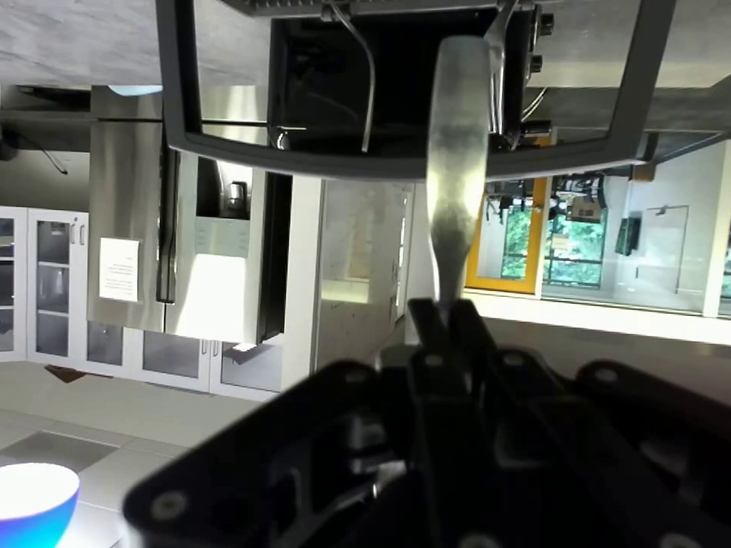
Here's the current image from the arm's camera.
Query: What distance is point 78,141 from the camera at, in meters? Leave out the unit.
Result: 3.252
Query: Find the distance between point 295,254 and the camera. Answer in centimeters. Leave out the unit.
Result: 251.3
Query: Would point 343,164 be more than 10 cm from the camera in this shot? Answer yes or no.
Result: yes
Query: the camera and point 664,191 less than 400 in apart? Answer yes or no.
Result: yes
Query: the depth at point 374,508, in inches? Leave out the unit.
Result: 3.5
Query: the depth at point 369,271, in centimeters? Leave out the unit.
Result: 351.5
